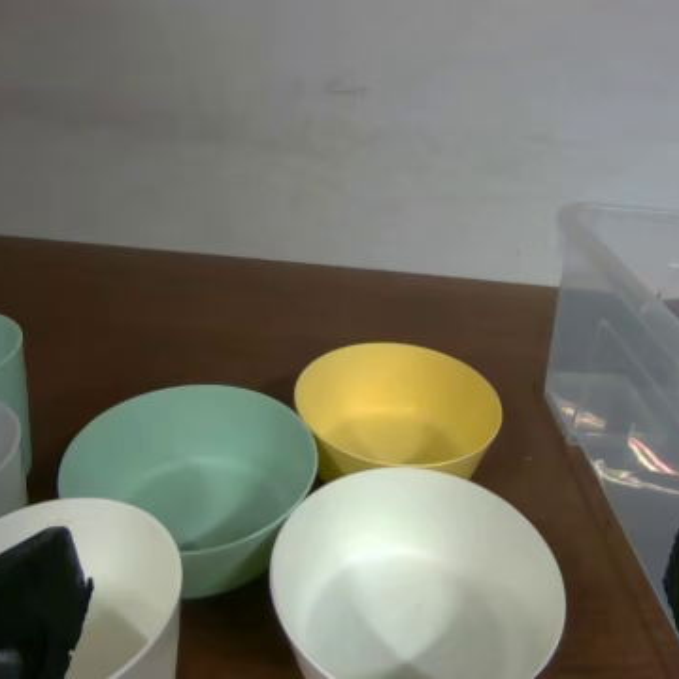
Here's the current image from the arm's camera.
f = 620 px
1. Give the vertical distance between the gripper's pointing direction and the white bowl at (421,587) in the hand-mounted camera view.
Down by 15.9 centimetres.
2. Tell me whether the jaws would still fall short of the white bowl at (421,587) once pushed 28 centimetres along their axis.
No.
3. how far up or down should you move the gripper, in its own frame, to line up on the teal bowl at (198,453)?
Down by 13.8 centimetres.
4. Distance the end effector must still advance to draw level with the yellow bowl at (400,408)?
27.7 centimetres.
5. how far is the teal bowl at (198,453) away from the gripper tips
27.5 centimetres.
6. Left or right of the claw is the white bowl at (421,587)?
Right.
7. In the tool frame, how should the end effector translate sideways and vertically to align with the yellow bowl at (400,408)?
Right by 1.2 centimetres and down by 14.8 centimetres.
